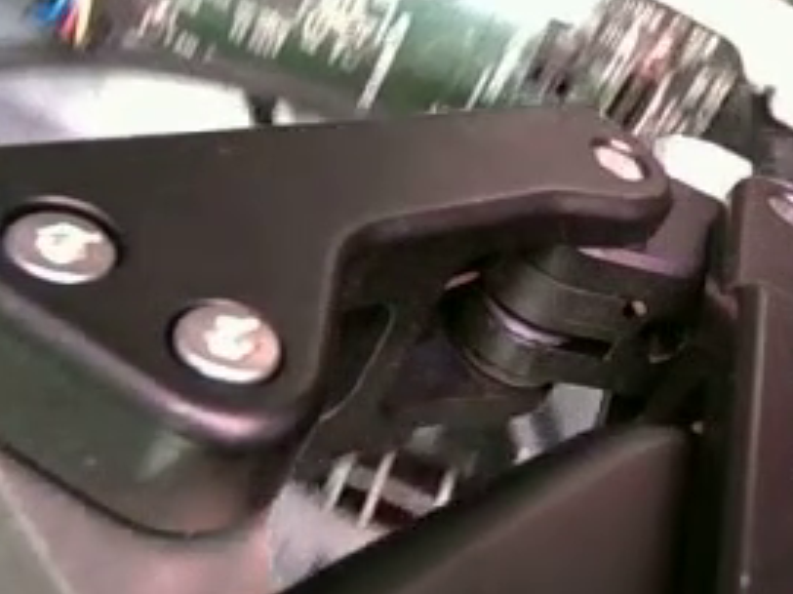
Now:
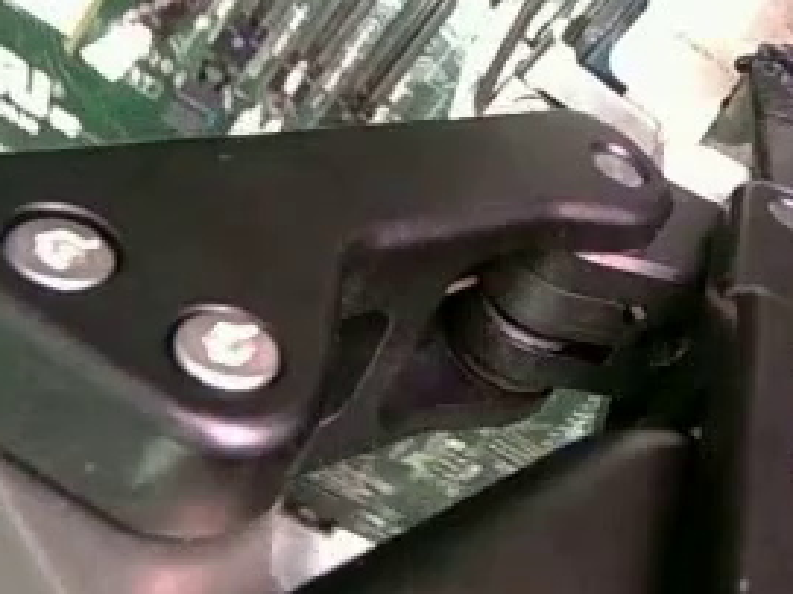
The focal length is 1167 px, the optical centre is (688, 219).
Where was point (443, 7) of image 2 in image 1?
out of view
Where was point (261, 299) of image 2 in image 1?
on the gripper
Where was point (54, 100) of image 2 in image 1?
out of view
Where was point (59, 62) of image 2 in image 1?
out of view
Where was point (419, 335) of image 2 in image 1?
on the gripper
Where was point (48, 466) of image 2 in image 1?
on the gripper
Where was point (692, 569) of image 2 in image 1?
on the gripper
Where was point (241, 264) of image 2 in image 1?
on the gripper
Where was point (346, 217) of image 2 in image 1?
on the gripper
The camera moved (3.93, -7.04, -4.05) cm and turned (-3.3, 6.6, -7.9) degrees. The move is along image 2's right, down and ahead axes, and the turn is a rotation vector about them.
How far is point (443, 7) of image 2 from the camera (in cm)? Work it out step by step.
In image 1: out of view, so can't triangulate
Depth ≈ 18.6 cm
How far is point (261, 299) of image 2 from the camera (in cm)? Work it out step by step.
In image 1: it moves with the camera, so can't triangulate
Depth ≈ 7.6 cm
